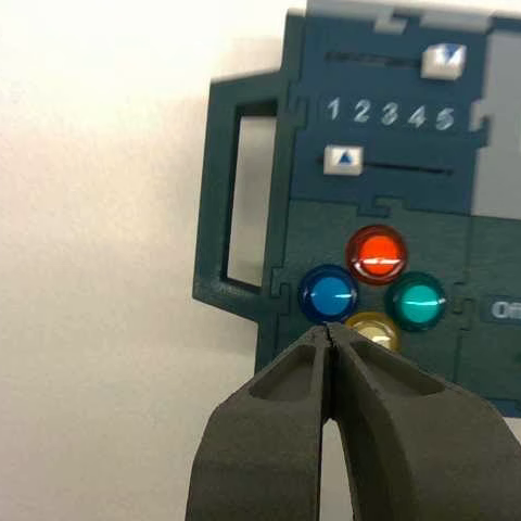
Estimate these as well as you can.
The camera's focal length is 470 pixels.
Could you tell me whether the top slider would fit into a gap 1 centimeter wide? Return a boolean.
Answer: false
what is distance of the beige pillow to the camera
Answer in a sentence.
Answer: I'd need a view that shows the beige pillow, and this one doesn't.
